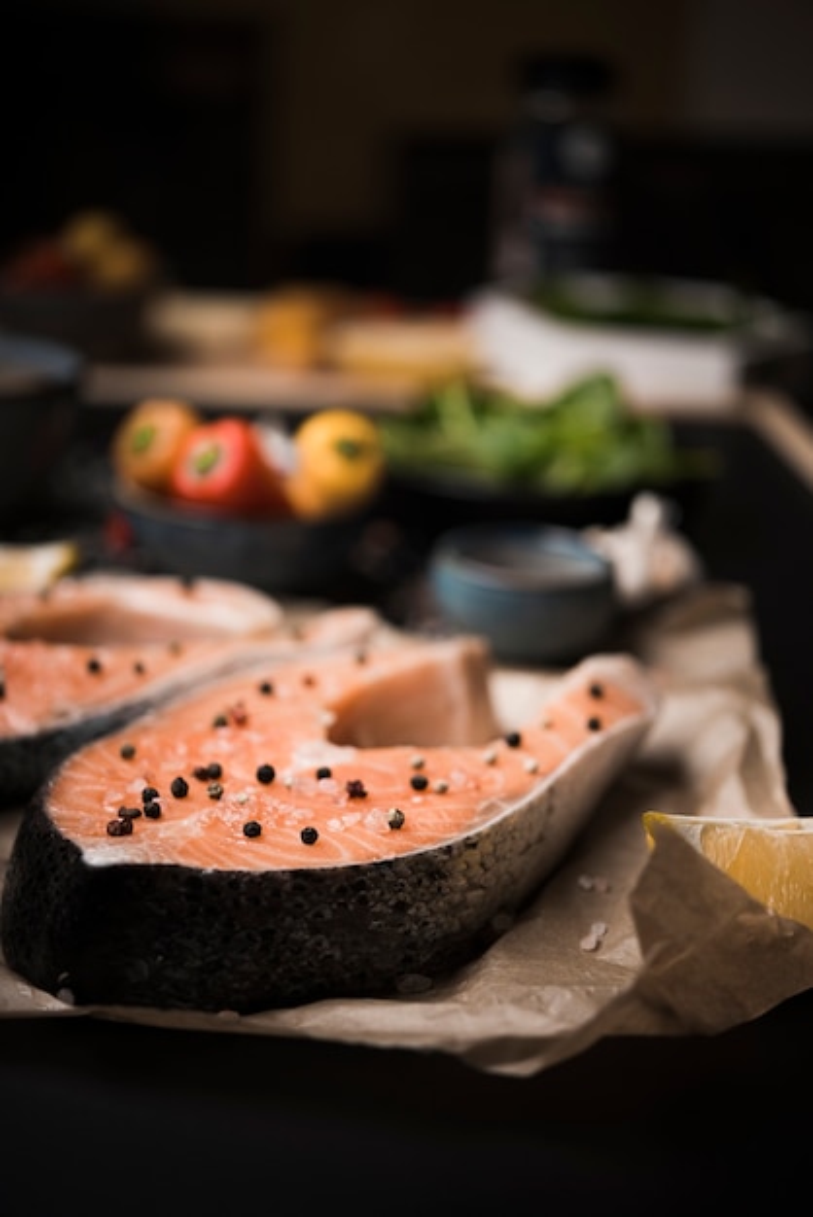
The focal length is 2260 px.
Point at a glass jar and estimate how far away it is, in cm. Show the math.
Pixel: (555, 173)
Endpoints: (535, 286), (572, 59)
Size in pixels = √((572 - 535)² + (286 - 59)²) = 230 px
True size ≈ 15.5 cm
Distance from the camera = focal length · true size / size in pixels = 2260 · 15.5 / 230 = 152.3 cm
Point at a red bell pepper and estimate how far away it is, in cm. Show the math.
Pixel: (228, 471)
Endpoints: (183, 444), (288, 508)
Size in pixels = √((288 - 183)² + (508 - 444)²) = 123 px
True size ≈ 5.6 cm
Distance from the camera = focal length · true size / size in pixels = 2260 · 5.6 / 123 = 102.9 cm
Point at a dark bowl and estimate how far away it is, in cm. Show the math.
Pixel: (240, 545)
Endpoints: (127, 525), (351, 562)
Size in pixels = √((351 - 127)² + (562 - 525)²) = 227 px
True size ≈ 10.2 cm
Distance from the camera = focal length · true size / size in pixels = 2260 · 10.2 / 227 = 101.6 cm
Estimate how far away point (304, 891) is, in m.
0.73
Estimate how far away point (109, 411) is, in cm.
128.3
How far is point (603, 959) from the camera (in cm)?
75.4
